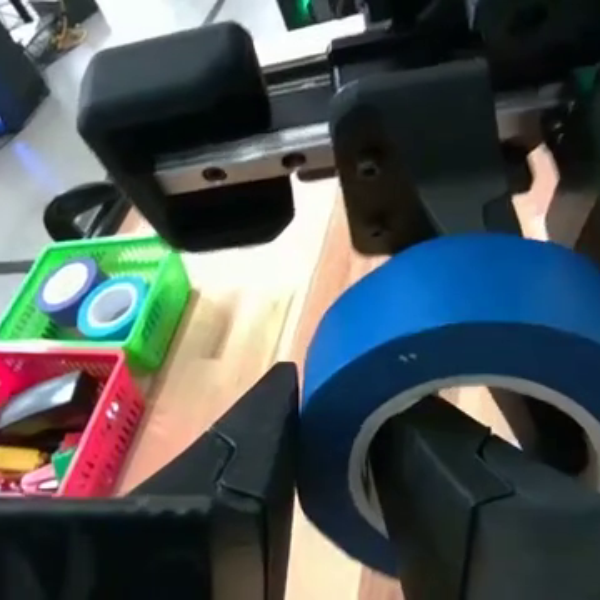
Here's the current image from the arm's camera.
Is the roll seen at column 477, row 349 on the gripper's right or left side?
Right
